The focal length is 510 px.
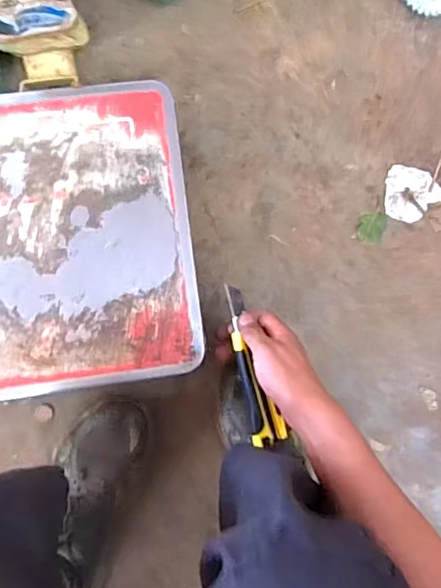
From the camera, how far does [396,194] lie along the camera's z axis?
2.142 feet

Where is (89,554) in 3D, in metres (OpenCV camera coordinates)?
(-0.136, 0.271, 0.555)

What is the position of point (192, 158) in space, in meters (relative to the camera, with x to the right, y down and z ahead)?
(-0.036, -0.178, 0.656)

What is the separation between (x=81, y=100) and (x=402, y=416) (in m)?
0.542

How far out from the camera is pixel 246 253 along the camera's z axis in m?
0.654

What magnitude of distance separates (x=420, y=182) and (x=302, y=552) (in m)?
0.555

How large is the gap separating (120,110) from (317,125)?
0.866 ft

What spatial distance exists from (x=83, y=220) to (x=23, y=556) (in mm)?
321

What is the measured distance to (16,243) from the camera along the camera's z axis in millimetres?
557

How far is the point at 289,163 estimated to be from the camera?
666mm

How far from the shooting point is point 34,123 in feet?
1.840

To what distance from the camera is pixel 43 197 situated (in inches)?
22.06

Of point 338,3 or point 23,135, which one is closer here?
point 23,135

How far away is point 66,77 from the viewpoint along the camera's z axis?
24.01 inches

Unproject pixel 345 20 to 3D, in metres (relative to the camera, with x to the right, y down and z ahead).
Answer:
(0.171, -0.375, 0.670)

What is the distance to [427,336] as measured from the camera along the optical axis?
2.118ft

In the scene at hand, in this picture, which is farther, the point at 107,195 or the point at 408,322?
the point at 408,322

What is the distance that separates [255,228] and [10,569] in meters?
0.441

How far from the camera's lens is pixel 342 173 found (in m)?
0.666

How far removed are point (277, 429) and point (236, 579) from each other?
0.347m

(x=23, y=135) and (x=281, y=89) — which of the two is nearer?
(x=23, y=135)
